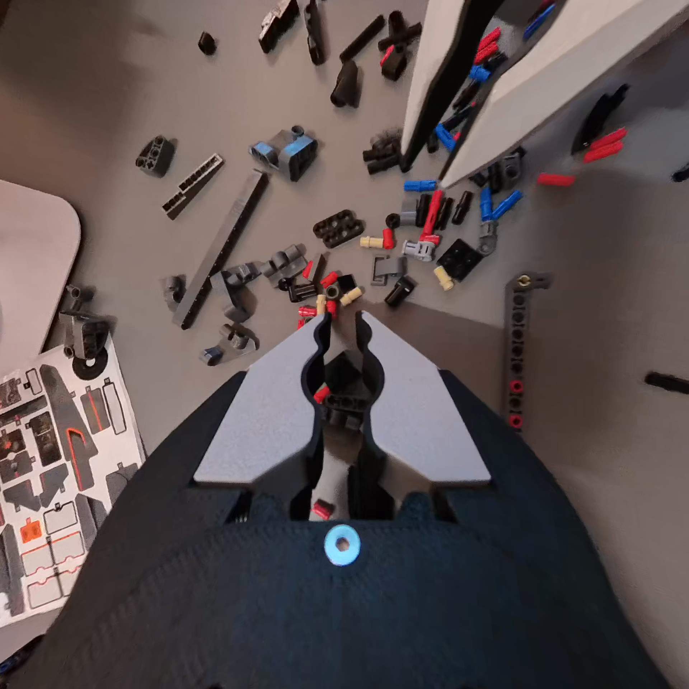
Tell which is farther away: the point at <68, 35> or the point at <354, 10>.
the point at <68, 35>
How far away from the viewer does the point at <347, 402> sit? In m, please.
0.150 meters
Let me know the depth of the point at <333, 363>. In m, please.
0.146 meters
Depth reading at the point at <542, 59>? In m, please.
0.067 meters
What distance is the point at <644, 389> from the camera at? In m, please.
0.131 meters
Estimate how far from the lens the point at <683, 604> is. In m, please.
0.123 meters
